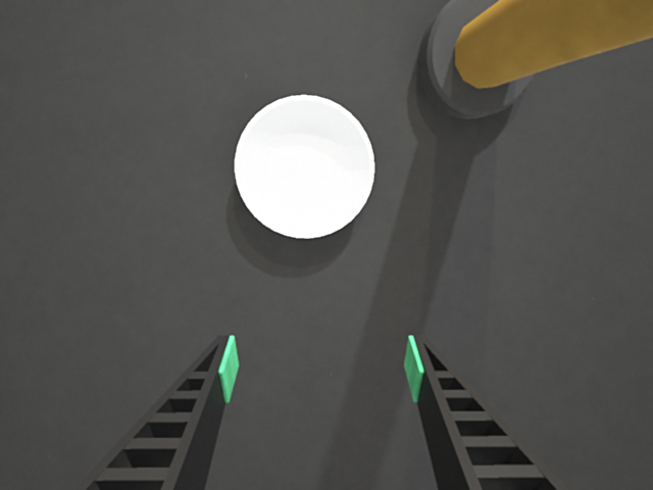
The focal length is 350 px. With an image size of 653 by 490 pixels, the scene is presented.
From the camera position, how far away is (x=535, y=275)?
1.091 feet

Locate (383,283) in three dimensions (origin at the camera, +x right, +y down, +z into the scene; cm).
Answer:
(5.1, 3.5, 31.7)

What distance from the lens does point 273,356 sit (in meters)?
0.322

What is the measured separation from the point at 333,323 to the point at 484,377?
0.555ft

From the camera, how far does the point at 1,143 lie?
25.7 centimetres

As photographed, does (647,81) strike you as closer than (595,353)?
Yes

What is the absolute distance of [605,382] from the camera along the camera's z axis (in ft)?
1.223

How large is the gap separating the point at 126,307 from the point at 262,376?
134mm

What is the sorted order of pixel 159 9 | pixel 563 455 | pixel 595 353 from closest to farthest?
pixel 159 9 → pixel 595 353 → pixel 563 455

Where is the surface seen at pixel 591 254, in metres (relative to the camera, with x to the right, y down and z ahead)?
(0.254, 0.009, 0.334)

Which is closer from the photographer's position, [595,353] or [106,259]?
[106,259]

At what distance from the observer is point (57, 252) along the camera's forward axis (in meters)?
0.280

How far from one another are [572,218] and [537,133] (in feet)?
0.292

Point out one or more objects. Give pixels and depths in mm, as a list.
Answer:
- bowl (304, 166): 281 mm

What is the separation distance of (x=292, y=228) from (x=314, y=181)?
43mm

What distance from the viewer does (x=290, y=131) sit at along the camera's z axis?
27.3 centimetres

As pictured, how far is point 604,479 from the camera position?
0.406m

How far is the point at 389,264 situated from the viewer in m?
0.314
